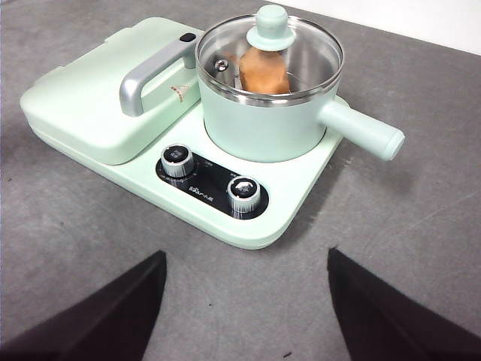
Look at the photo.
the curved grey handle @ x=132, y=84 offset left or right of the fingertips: 0.121 m left
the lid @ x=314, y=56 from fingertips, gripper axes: 0.075 m right, 0.063 m up and 0.298 m forward
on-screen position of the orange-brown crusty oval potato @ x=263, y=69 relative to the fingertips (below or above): above
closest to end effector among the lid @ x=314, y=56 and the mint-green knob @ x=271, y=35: the mint-green knob
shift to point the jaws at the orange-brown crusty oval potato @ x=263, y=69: 0.017 m right and 0.051 m up
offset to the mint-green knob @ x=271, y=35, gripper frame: 0.024 m right, 0.083 m up and 0.258 m forward
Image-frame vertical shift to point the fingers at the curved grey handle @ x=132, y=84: up
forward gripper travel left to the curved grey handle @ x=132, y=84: 0.269 m
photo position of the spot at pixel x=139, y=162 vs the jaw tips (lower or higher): higher
